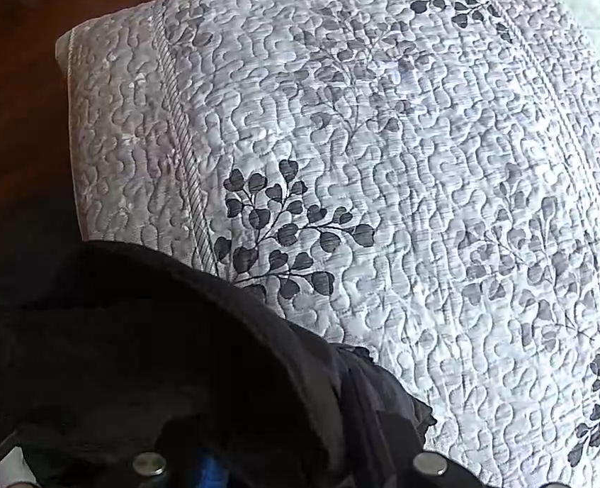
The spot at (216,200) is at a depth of 17.9in.
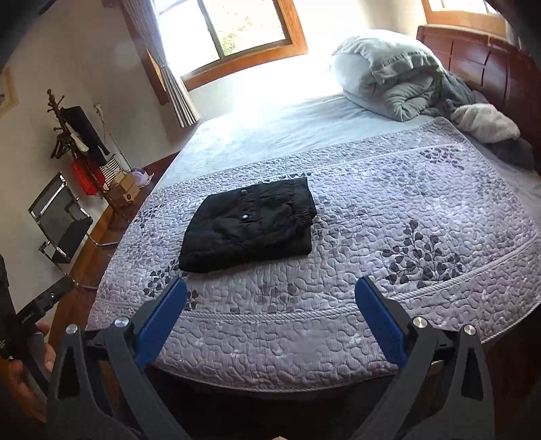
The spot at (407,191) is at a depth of 18.9in.
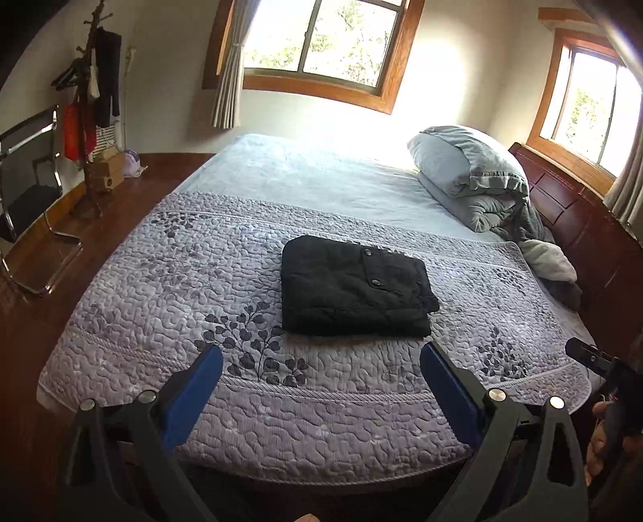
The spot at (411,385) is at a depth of 16.0in.
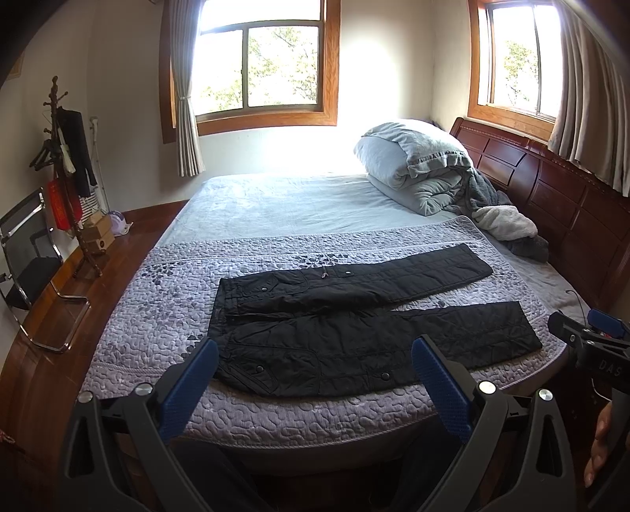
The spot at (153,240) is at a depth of 74.7in.
